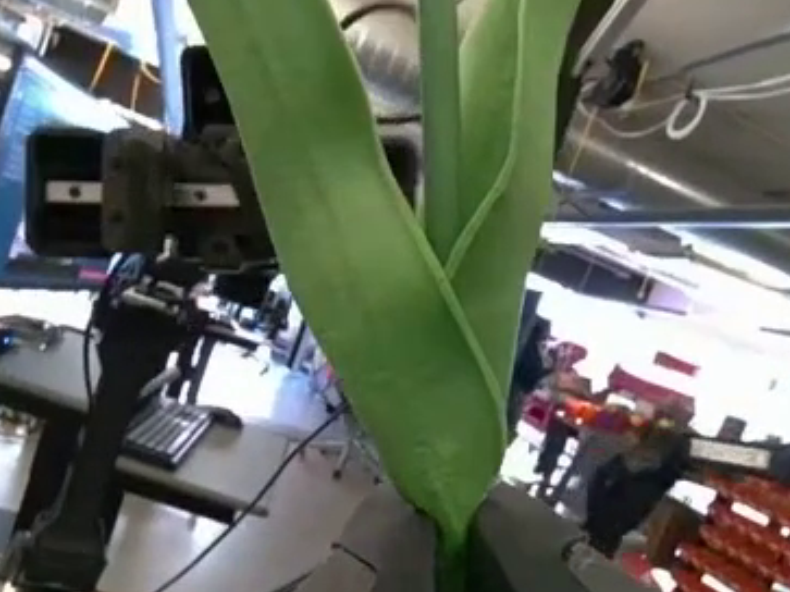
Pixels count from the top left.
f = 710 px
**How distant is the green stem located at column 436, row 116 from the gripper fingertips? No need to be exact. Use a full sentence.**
The Euclidean distance from the gripper fingertips to the green stem located at column 436, row 116 is 6 cm.

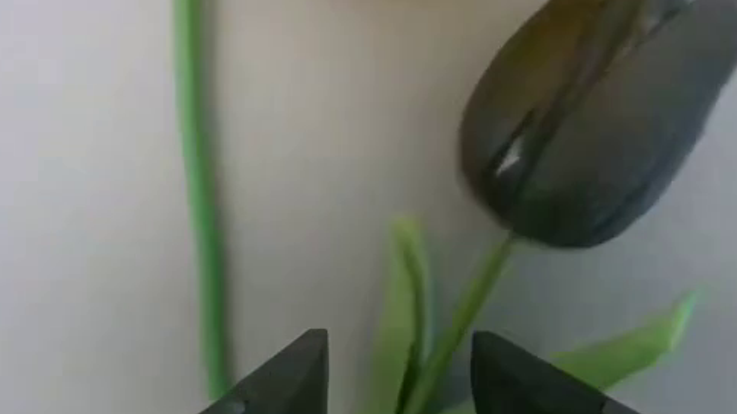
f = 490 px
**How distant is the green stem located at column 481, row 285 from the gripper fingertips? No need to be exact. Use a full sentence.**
The Euclidean distance from the gripper fingertips to the green stem located at column 481, row 285 is 2 cm.

